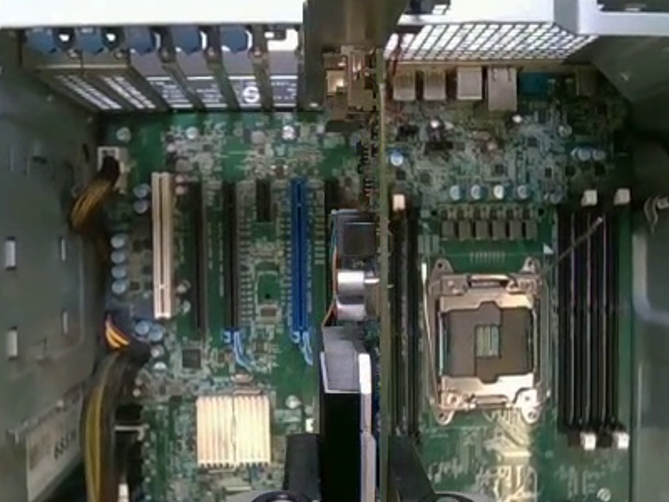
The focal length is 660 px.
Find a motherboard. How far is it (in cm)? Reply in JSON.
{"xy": [500, 163], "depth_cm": 40.2}
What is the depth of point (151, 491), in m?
0.406
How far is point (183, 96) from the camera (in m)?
0.356
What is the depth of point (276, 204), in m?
0.399
